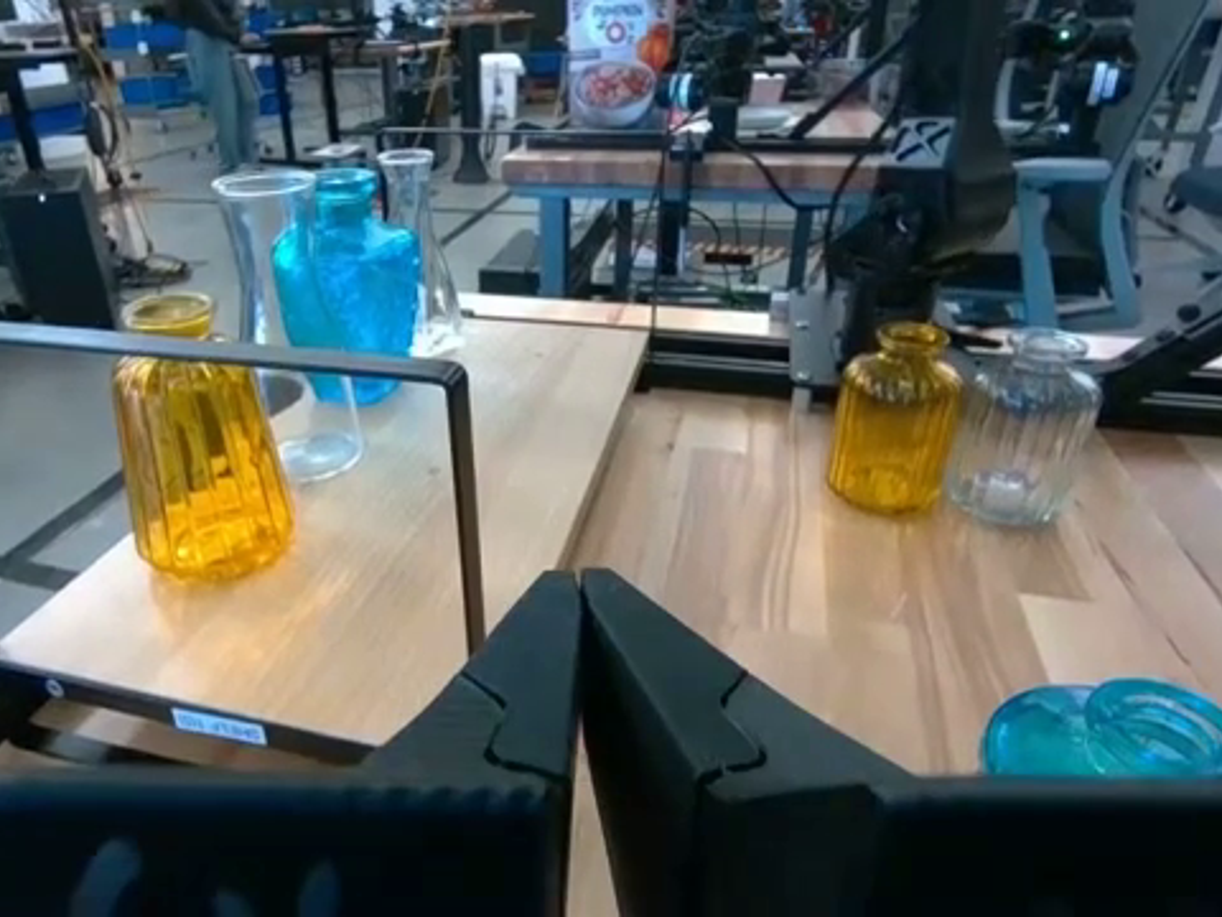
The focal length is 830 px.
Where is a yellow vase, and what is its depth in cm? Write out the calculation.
Position in the image: (902, 385)
Edges: (878, 511), (915, 324)
Size in pixels = sqrt((915 - 878)^2 + (511 - 324)^2) = 191 px
Actual size ≈ 10.4 cm
Distance = focal length * actual size / size in pixels = 830 * 10.4 / 191 = 45.2 cm
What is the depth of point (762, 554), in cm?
43.3
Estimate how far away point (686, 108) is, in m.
1.488
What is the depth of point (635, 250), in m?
2.827
